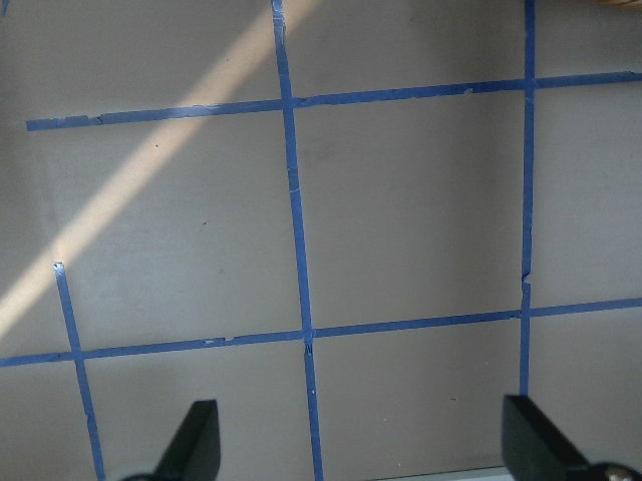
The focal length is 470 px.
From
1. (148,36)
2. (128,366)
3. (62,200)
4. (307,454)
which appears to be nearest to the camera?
(148,36)

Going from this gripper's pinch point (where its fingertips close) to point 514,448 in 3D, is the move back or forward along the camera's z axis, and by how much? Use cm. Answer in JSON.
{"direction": "back", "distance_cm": 2.4}

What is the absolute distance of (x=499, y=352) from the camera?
1.701 ft

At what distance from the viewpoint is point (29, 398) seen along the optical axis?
50.7 centimetres

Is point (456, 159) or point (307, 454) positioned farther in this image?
point (307, 454)

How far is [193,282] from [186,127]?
0.156 metres

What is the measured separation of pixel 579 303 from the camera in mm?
510

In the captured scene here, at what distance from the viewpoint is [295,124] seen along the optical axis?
453mm

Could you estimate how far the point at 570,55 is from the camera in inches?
17.73

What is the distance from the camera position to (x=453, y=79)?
450mm

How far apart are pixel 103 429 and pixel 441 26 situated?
55.2cm

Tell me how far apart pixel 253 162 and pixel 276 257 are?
9.9 centimetres

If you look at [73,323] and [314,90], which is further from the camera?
[73,323]

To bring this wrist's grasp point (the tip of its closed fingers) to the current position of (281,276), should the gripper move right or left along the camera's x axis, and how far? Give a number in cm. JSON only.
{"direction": "left", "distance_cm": 5.5}

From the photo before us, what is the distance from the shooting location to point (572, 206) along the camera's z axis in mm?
484

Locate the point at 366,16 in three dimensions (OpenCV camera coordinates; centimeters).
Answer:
(4.0, -20.9, 43.4)

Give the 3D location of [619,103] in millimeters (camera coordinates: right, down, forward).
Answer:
(295, -137, 463)

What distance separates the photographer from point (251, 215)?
0.471 m

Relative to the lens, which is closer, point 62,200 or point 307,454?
point 62,200

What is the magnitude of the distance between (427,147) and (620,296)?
27.4 cm

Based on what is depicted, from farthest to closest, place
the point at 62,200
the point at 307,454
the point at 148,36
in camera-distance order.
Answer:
1. the point at 307,454
2. the point at 62,200
3. the point at 148,36

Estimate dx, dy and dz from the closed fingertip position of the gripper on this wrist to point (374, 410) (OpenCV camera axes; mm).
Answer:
(47, 135, 368)

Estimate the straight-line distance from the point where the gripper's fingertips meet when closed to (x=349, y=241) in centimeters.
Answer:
32.7

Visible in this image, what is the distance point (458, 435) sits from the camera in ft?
1.773

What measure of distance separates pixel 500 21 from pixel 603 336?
35.6 cm

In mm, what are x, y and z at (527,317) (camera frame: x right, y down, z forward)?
(223, 84, 510)

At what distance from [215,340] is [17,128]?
28.3 centimetres
